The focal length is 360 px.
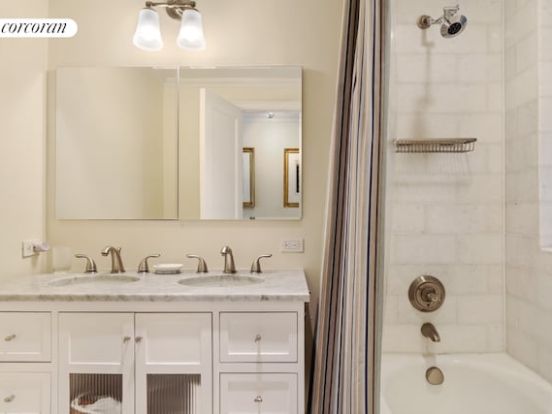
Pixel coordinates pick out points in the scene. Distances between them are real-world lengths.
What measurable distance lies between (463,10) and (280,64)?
3.42ft

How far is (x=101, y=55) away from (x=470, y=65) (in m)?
2.10

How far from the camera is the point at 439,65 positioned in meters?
1.95

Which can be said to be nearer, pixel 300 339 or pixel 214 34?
pixel 300 339

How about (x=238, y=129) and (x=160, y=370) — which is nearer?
(x=160, y=370)

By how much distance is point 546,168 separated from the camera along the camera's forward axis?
1653mm

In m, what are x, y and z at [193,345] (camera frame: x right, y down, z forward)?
(-0.34, 0.58, 1.49)

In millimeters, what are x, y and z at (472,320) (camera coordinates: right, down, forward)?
(1082, 623, 1937)

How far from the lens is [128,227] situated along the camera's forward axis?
210 centimetres

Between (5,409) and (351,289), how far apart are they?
61.1 inches

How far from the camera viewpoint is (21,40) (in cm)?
191

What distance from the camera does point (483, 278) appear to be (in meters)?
1.94

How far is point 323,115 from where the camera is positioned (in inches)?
80.9

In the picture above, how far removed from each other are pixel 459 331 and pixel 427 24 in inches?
65.1

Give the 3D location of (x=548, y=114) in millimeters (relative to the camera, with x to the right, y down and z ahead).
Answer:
(1288, -435, 1660)

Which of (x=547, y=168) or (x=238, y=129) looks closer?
(x=547, y=168)

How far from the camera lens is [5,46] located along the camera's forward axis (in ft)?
5.95

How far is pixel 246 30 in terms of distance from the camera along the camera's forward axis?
6.78 feet

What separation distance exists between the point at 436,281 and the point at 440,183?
536 millimetres

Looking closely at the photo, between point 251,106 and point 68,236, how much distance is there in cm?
131

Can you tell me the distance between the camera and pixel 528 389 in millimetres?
1634
